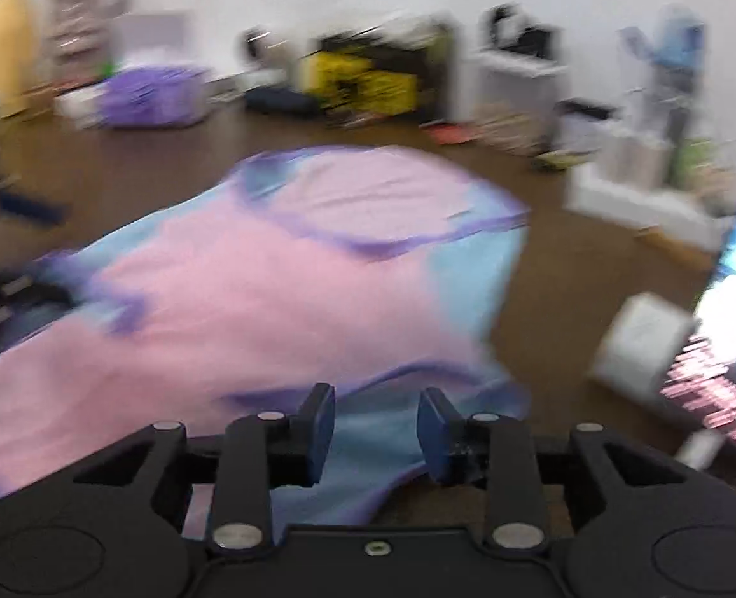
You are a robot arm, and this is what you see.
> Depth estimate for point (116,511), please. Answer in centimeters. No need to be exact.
The depth is 6 centimeters.
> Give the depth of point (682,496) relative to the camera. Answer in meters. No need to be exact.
Roughly 0.06 meters.
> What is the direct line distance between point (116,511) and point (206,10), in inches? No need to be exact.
It comes to 36 inches.
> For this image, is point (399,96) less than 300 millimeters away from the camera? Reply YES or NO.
NO.
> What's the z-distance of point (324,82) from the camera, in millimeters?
Roughly 639 millimeters.
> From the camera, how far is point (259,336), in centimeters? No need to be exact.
Looks like 22 centimeters.
